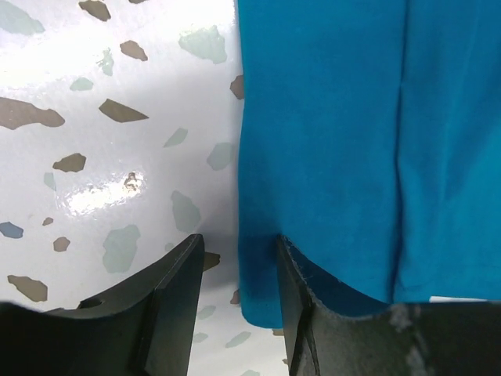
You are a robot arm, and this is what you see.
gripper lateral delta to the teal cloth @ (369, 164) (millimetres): 65 right
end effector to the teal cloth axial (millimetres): 29
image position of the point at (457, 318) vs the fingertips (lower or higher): lower
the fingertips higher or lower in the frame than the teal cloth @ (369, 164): lower
